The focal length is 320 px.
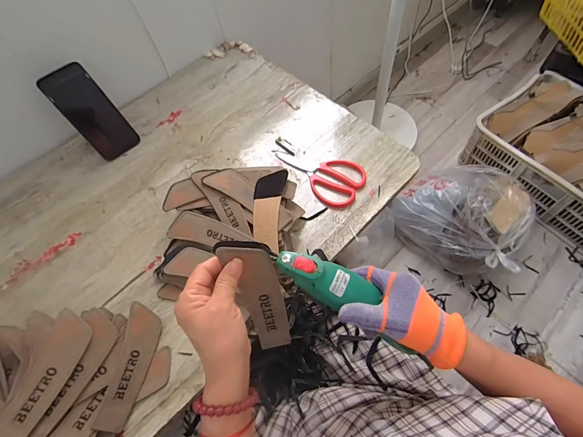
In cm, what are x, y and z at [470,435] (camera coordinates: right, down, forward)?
(16.0, 19.3, 26.5)

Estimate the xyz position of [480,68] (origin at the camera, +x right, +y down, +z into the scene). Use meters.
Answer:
(0.950, -0.747, 1.564)

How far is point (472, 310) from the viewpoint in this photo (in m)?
0.975

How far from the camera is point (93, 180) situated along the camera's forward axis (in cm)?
67.6

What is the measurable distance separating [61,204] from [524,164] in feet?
4.245

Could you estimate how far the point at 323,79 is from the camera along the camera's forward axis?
1.320m

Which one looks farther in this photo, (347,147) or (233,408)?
(347,147)

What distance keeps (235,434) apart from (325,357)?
220mm

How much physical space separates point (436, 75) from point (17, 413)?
182.1 centimetres

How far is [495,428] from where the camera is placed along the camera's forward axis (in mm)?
266

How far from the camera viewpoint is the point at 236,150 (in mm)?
678

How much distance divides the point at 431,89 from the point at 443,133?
0.307m

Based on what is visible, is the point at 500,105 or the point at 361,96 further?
the point at 361,96

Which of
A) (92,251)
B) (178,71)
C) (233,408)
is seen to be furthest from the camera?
(178,71)

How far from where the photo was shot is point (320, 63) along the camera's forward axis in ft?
4.097

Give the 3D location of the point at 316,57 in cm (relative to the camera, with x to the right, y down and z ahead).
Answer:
(10.0, -60.5, 122.2)

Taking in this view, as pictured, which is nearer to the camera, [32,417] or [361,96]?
[32,417]

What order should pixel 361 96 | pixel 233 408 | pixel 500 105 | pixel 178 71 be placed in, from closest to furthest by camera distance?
pixel 233 408 < pixel 178 71 < pixel 500 105 < pixel 361 96

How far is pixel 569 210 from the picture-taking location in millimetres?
982

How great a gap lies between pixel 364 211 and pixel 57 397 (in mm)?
518

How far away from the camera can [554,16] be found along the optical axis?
1.178 m

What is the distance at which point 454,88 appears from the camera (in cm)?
150.3

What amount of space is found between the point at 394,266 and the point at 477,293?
0.914 feet
